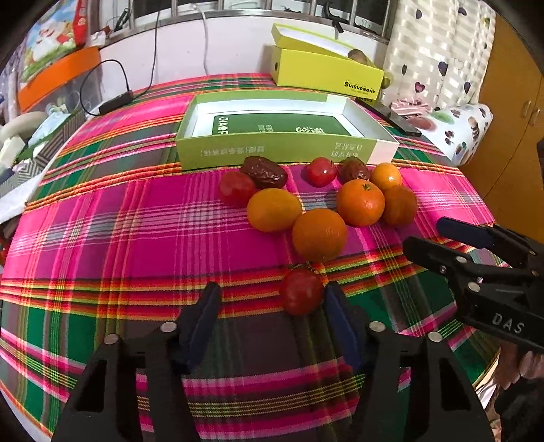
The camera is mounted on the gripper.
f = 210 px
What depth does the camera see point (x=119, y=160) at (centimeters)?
20.2
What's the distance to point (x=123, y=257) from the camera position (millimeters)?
131
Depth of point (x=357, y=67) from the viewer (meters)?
0.358
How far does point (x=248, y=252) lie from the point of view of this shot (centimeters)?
14.5
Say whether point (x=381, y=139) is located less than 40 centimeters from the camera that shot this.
yes
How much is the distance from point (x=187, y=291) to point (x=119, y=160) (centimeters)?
20.4
